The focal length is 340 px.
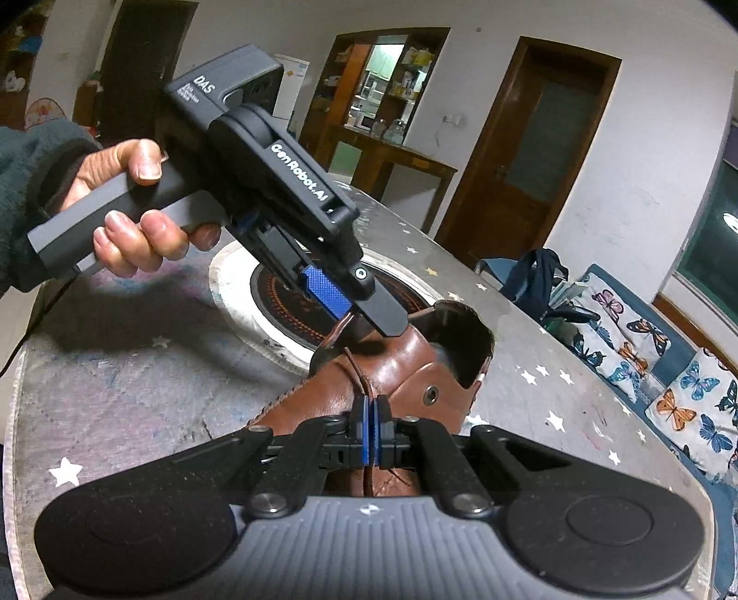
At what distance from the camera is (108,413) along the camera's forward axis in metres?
0.170

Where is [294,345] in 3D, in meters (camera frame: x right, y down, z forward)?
(-0.067, 0.022, 0.303)

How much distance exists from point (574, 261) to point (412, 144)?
1.827 meters

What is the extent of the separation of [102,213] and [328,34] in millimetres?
5350

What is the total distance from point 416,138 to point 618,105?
71.85 inches

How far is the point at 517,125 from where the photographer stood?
2.174 meters

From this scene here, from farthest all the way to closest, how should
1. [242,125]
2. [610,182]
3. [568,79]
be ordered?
[568,79], [610,182], [242,125]

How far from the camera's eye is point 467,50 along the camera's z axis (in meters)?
2.179

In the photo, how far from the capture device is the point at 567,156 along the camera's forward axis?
6.407ft

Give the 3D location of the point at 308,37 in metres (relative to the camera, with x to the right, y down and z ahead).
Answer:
(-0.839, -3.962, 3.531)

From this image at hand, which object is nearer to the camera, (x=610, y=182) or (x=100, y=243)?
(x=100, y=243)

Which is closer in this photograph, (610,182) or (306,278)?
(306,278)

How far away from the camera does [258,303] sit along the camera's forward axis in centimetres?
33.8

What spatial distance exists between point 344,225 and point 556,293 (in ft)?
4.355

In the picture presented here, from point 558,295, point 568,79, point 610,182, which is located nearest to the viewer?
point 558,295

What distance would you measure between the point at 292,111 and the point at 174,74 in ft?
5.782

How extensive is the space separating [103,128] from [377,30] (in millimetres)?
3701

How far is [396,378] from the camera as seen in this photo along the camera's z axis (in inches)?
7.23

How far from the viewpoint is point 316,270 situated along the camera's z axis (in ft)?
0.735

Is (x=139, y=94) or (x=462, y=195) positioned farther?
(x=139, y=94)

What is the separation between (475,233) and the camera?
105.33 inches

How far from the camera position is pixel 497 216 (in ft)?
8.138

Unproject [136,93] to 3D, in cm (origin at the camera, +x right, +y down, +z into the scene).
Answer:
(-297.7, -291.3, 288.2)
